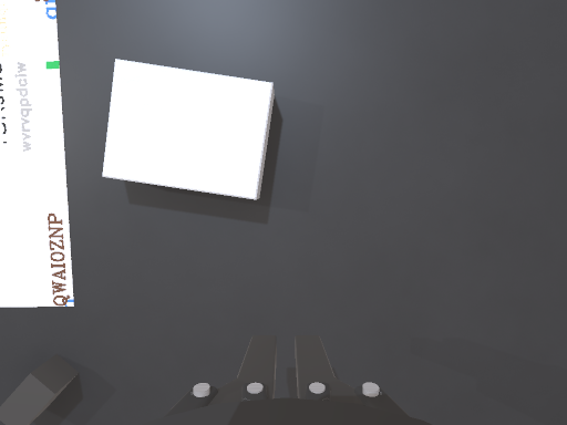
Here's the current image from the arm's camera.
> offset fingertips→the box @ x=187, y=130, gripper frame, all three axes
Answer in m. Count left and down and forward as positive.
0.050, -0.092, 0.046
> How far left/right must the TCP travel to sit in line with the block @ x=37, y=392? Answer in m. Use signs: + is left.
0.135
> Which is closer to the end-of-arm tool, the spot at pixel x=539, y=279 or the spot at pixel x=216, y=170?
spot at pixel x=216, y=170
